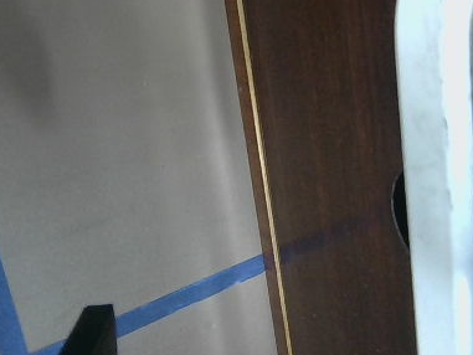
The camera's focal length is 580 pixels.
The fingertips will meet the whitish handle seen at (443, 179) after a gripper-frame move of 1.1 inches right, 1.9 inches up and 1.6 inches back.
